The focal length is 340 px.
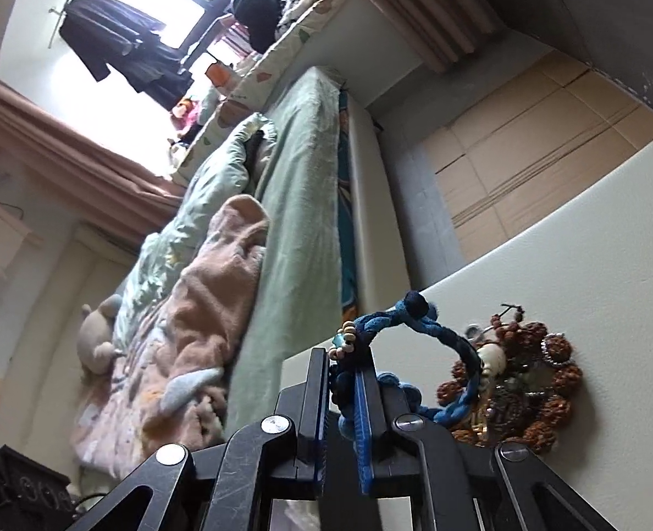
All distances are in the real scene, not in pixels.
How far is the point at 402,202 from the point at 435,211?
16.8 cm

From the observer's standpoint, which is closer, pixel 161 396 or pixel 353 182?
pixel 161 396

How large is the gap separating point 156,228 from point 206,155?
0.64 m

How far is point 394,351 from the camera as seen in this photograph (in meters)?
0.26

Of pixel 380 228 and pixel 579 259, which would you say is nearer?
pixel 579 259

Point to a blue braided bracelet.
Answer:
(442, 334)

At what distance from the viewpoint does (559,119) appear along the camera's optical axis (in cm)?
72.1

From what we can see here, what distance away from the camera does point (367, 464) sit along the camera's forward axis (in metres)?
0.07

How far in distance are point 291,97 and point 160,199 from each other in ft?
3.64

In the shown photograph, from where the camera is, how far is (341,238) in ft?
2.19

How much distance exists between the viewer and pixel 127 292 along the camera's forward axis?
1.40 metres

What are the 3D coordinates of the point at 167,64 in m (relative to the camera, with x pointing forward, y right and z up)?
(1.747, -1.044, 1.309)

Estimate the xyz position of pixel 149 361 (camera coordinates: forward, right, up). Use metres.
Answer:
(0.567, -0.340, -0.182)

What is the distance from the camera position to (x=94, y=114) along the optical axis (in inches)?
67.40

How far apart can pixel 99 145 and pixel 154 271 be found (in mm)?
1161

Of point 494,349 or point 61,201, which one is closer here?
point 494,349

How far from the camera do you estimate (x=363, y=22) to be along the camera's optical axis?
1218 millimetres

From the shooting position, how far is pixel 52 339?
1.58 meters
